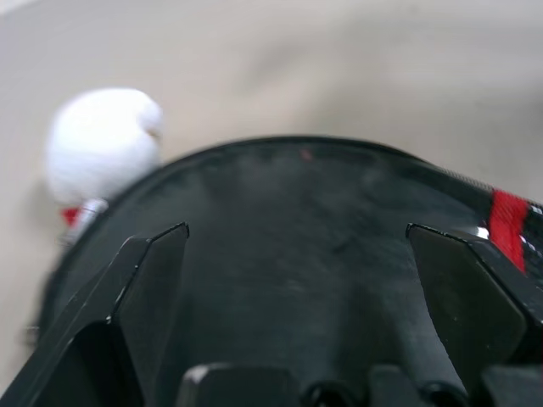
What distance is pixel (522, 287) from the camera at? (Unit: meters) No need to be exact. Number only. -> 0.07
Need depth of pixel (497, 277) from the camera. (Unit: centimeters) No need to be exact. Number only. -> 7
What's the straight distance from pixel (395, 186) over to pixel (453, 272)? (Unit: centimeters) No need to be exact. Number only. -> 8
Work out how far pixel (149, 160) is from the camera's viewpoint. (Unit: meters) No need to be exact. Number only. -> 0.17
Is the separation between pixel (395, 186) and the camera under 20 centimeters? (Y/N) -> Y
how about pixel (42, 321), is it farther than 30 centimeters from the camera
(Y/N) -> N
